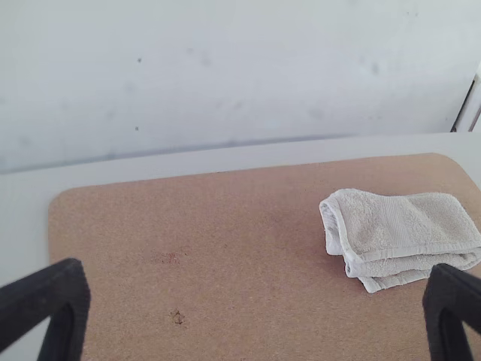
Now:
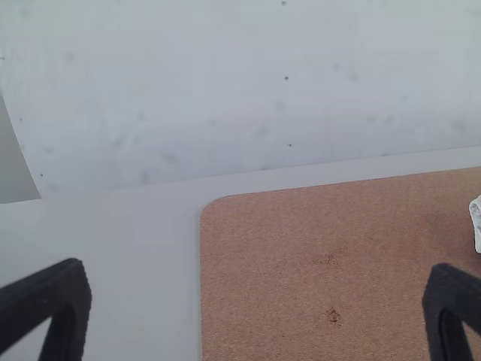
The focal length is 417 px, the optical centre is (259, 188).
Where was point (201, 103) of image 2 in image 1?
[54, 86]
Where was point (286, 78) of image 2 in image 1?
[139, 60]
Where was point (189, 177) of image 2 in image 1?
[40, 160]
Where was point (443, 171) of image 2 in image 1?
[292, 166]
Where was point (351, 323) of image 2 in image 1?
[196, 325]
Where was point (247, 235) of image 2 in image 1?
[91, 231]
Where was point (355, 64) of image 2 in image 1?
[209, 49]
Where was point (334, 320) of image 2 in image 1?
[179, 321]
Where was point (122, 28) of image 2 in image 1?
out of view
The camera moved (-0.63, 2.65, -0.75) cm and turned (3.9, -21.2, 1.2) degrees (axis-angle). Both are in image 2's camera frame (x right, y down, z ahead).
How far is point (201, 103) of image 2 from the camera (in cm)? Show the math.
Match in image 1: (54, 86)
Lens distortion: too large to triangulate
Depth by eye ≈ 76.3 cm
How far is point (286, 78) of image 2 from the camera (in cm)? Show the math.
Match in image 1: (139, 60)
Lens distortion: too large to triangulate
Depth by eye ≈ 74.6 cm
